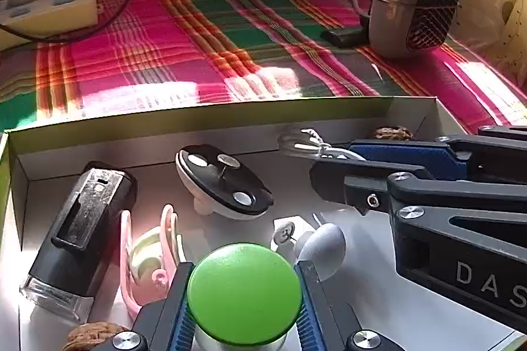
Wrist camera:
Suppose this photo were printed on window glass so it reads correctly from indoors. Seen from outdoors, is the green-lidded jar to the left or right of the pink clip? Left
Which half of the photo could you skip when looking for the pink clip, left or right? Right
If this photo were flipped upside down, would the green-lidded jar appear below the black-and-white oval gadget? No
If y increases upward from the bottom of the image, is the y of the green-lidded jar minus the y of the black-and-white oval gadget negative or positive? Negative
